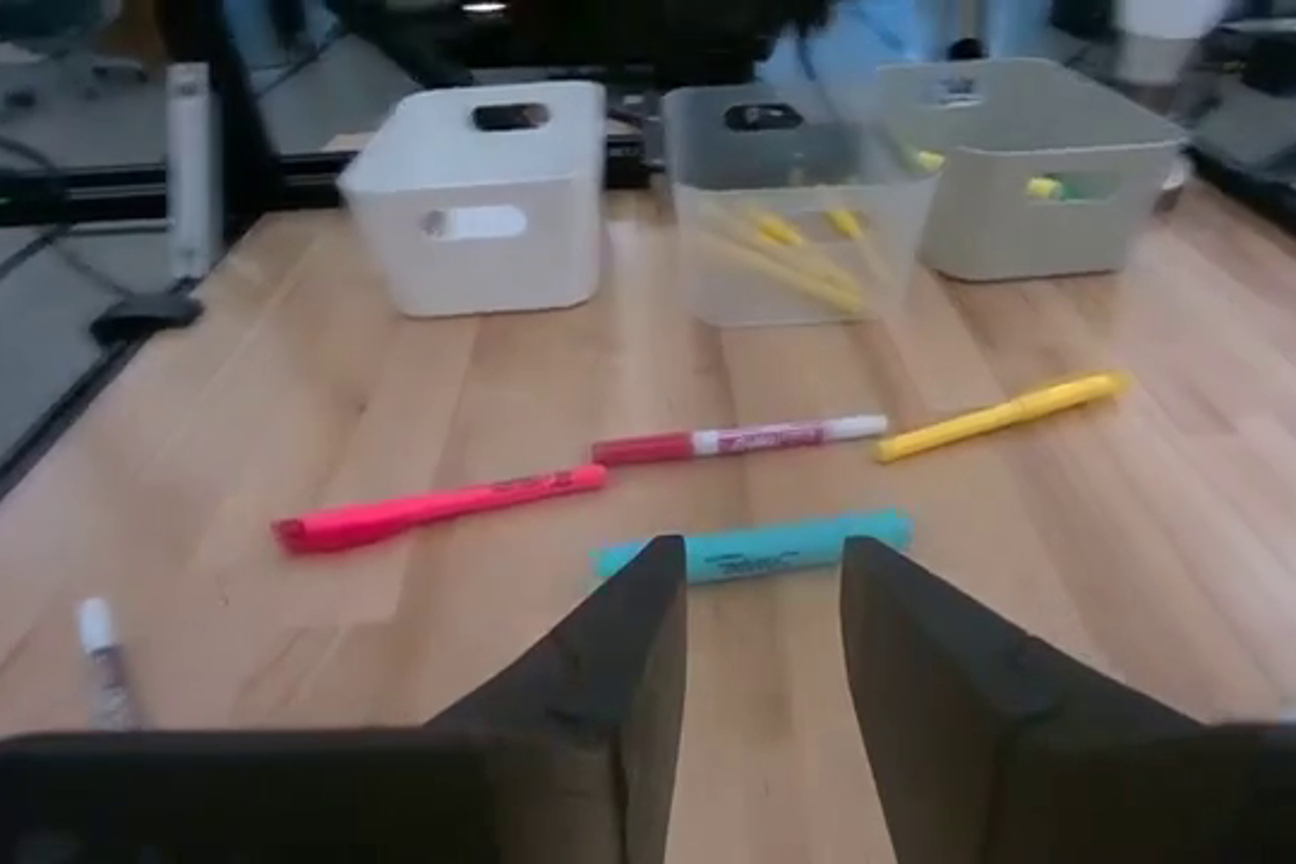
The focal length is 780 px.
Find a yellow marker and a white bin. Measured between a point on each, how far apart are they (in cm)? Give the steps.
Yellow marker: at (1105, 385), depth ≈ 37.0 cm
White bin: at (476, 202), depth ≈ 40.9 cm
Offset across the image ≈ 32.5 cm
Depth offset = 40.9 - 37.0 = 3.9 cm
Straight-line distance = √(offset across the image² + depth offset²) = √(32.5² + 3.9²) = 32.7 cm
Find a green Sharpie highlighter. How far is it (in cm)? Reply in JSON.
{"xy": [776, 548], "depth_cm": 29.0}
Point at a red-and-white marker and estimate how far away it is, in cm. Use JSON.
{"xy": [716, 442], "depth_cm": 34.6}
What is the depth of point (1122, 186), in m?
0.43
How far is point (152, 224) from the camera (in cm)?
59.4
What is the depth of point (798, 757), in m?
0.24
